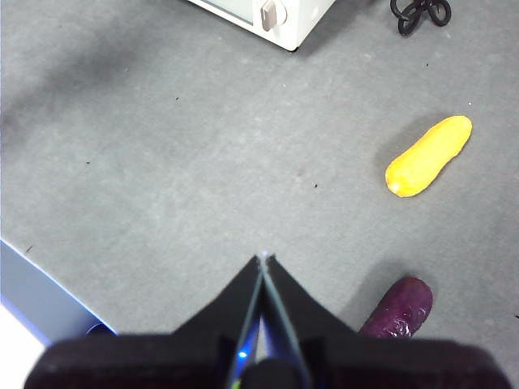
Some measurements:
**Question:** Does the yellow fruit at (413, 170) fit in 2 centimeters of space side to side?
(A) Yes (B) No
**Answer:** (B) No

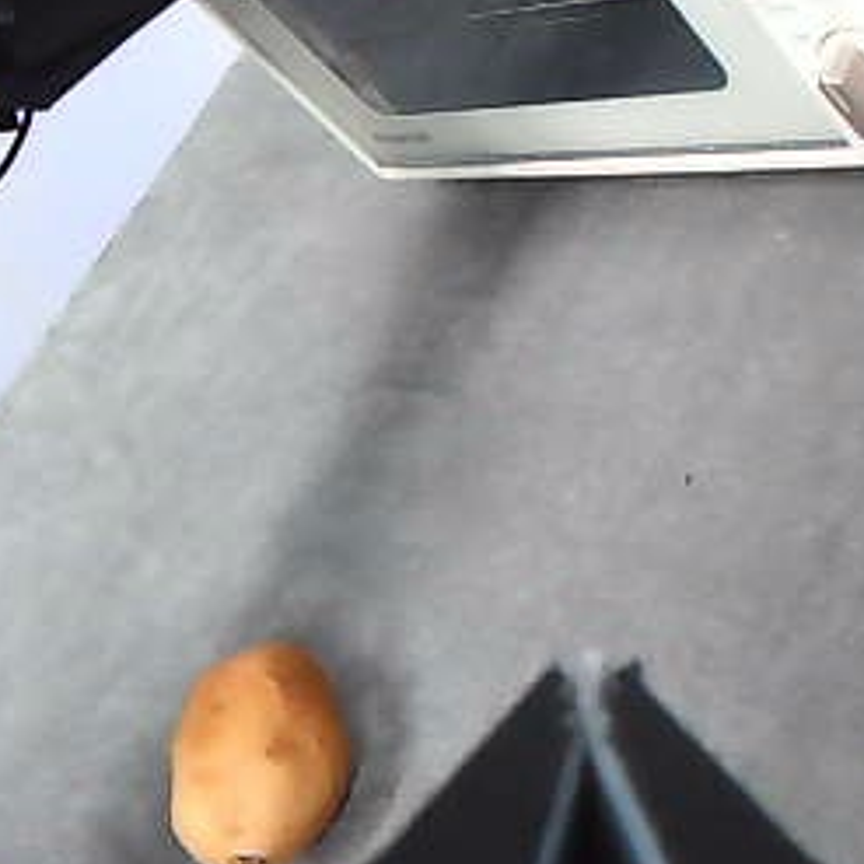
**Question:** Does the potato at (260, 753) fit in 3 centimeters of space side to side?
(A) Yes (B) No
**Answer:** (B) No

